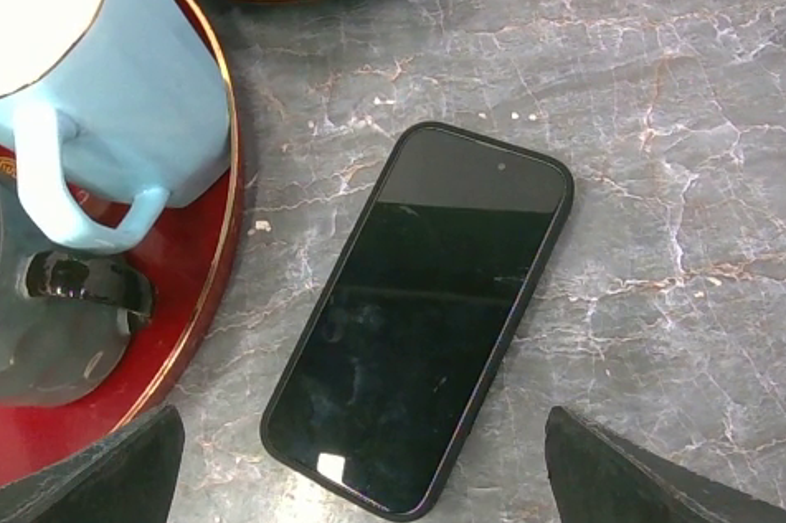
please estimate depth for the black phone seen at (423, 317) 0.248 meters.
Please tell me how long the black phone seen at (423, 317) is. 0.150 meters.
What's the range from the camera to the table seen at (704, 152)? 0.245 meters.
